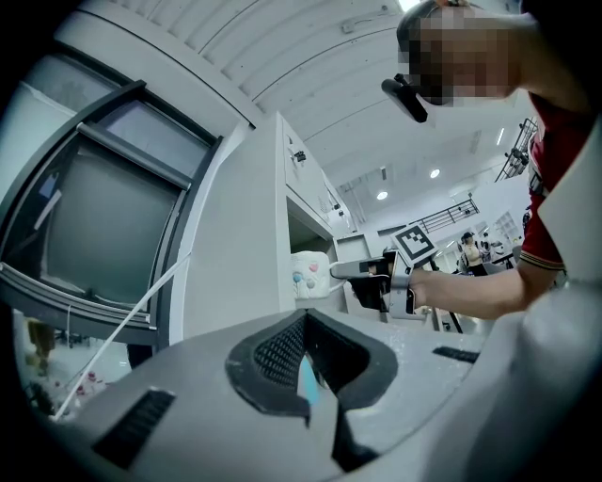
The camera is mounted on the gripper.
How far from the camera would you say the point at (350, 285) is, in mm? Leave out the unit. 399
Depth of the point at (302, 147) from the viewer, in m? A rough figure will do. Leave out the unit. 0.54
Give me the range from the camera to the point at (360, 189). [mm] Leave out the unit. 4414
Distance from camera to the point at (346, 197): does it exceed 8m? no
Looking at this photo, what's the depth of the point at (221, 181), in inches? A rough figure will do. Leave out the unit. 19
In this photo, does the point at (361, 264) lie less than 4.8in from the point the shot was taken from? no
